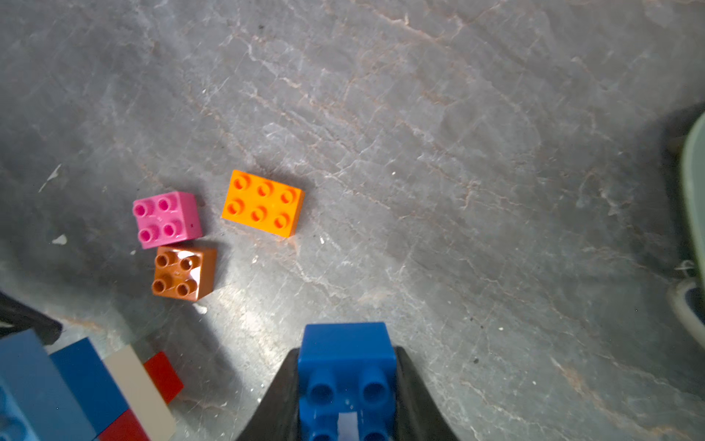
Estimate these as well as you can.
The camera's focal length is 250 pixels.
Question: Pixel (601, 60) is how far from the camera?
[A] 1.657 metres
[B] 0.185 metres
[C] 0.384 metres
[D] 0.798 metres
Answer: B

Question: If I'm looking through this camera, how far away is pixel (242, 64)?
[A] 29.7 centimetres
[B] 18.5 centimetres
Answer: B

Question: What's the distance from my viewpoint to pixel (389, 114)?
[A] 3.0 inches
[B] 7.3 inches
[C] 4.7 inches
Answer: B

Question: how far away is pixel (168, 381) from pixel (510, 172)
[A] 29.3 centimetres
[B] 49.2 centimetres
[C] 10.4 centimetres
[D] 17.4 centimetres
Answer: A

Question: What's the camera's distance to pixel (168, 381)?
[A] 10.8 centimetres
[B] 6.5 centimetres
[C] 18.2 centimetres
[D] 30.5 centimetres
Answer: C

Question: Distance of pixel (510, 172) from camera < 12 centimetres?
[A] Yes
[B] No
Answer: B

